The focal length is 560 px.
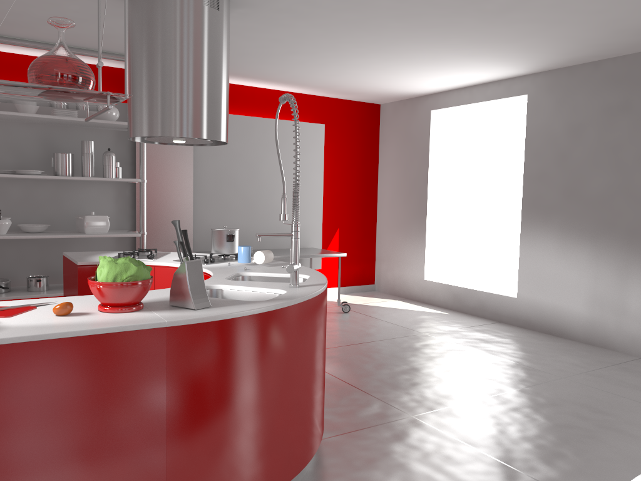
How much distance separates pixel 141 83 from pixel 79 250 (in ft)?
8.73

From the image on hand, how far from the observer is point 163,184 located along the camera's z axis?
5777 millimetres

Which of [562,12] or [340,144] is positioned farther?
[340,144]

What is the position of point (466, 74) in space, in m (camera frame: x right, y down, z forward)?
(1.50, -1.71, 5.70)

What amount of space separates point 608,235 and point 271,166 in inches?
142

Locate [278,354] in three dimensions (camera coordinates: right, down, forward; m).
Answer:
(-0.17, 0.46, 2.24)

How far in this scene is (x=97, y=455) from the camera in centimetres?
179

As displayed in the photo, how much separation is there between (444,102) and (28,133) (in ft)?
14.8

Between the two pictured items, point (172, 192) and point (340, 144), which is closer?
point (172, 192)

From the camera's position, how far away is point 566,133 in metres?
5.31

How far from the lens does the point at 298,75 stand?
596 centimetres

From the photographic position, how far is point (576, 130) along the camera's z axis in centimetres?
521

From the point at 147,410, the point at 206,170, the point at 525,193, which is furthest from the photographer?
the point at 206,170

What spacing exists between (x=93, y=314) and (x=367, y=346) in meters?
3.29

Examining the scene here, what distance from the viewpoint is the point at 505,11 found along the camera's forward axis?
3790mm

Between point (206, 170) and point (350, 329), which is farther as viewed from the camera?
point (206, 170)

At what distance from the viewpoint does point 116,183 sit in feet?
18.3

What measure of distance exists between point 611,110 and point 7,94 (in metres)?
4.81

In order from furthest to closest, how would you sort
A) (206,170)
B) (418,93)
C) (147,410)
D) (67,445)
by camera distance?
(418,93) > (206,170) > (147,410) > (67,445)

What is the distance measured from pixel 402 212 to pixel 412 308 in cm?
136

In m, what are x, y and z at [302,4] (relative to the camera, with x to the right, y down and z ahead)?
(-0.12, -1.59, 3.75)

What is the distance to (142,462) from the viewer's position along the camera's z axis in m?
1.87

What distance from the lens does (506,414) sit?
3428 mm
